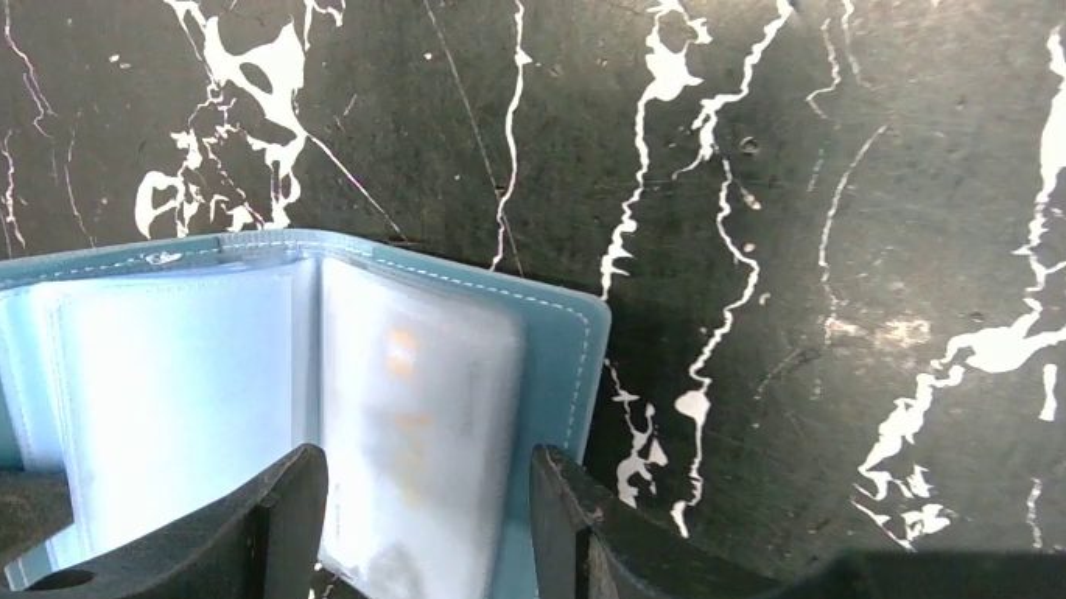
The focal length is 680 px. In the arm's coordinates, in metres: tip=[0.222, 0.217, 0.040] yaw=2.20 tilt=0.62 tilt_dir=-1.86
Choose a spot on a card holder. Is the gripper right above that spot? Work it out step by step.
Card holder: at (162, 358)
Where the gripper would land: (441, 440)
Offset right in the picture ≈ -0.058 m
Offset up in the picture ≈ 0.021 m
Picture right, in the arm's axes = (cos(yaw), sin(yaw)) = (cos(2.20), sin(2.20)) = (-0.589, 0.808)
Picture up, in the arm's axes = (-sin(yaw), cos(yaw)) = (-0.808, -0.589)
Move = offset right × picture right + offset up × picture up = -0.058 × (-0.589, 0.808) + 0.021 × (-0.808, -0.589) = (0.017, -0.059) m
Target = tip + move = (0.222, 0.217) + (0.017, -0.059) = (0.239, 0.158) m
Length of the move = √(0.017² + (-0.059)²) = 0.061 m
Lined up (within 0.02 m)? 0.061 ≥ 0.02, so no
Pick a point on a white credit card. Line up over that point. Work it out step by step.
White credit card: at (422, 349)
Where the gripper would land: (441, 440)
Offset right in the picture ≈ -0.006 m
Offset up in the picture ≈ 0.021 m
Picture right, in the arm's axes = (cos(yaw), sin(yaw)) = (cos(2.20), sin(2.20)) = (-0.589, 0.808)
Picture up, in the arm's axes = (-sin(yaw), cos(yaw)) = (-0.808, -0.589)
Move = offset right × picture right + offset up × picture up = -0.006 × (-0.589, 0.808) + 0.021 × (-0.808, -0.589) = (-0.013, -0.017) m
Target = tip + move = (0.222, 0.217) + (-0.013, -0.017) = (0.209, 0.200) m
Length of the move = √((-0.013)² + (-0.017)²) = 0.021 m
Lined up already (within 0.02 m)? 0.021 ≥ 0.02, so no
